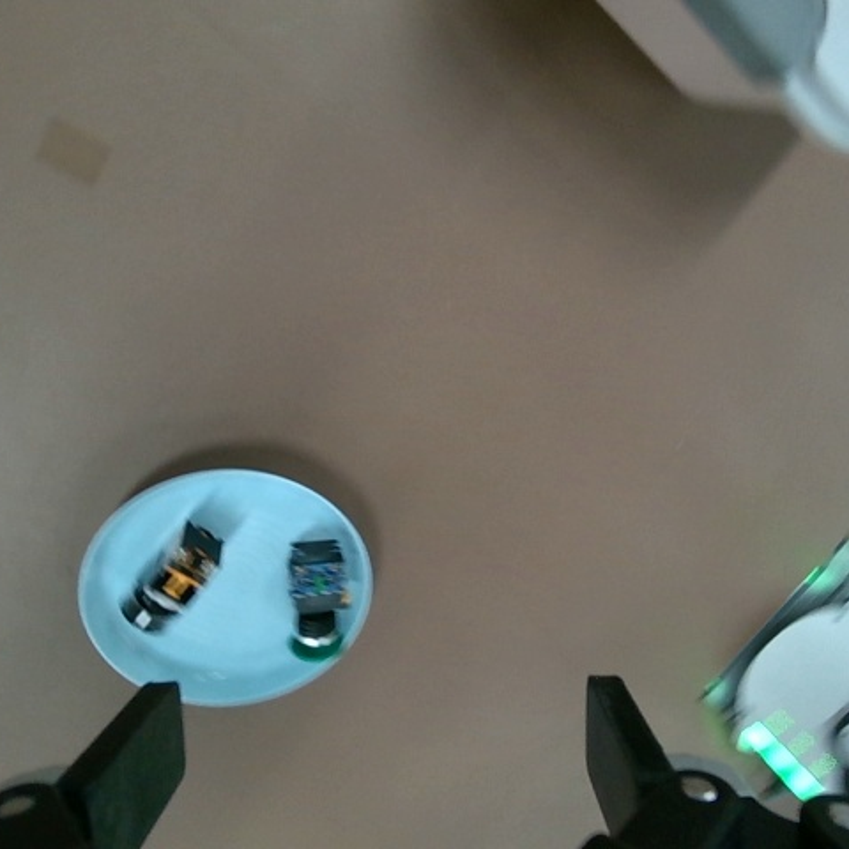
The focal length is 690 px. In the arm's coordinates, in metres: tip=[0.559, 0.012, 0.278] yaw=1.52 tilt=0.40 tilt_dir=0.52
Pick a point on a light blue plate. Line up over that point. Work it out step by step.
Light blue plate: pixel (227, 653)
Going straight down, the gripper lands at: (308, 349)
Gap right in the image ≈ -0.079 m
Gap up in the image ≈ -0.219 m
Image right, in the arm's axes = (cos(yaw), sin(yaw)) = (cos(1.52), sin(1.52)) = (0.051, 0.999)
Image up, in the arm's axes = (-sin(yaw), cos(yaw)) = (-0.999, 0.051)
Move = gap right * image right + gap up * image up = -0.079 * (0.051, 0.999) + (-0.219) * (-0.999, 0.051) = (0.215, -0.090) m
New position = tip + move = (0.559, 0.012) + (0.215, -0.090) = (0.774, -0.078) m
Length of the move = sqrt(0.215^2 + (-0.090)^2) = 0.233 m
Lined up before moving (within 0.02 m)? 0.233 >= 0.02, so no
